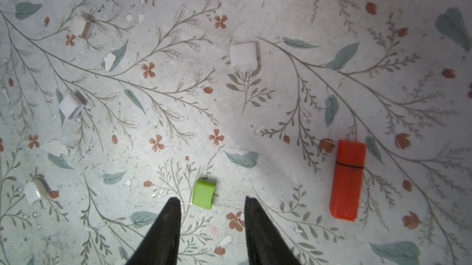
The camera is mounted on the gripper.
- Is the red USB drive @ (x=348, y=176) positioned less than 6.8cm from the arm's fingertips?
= no
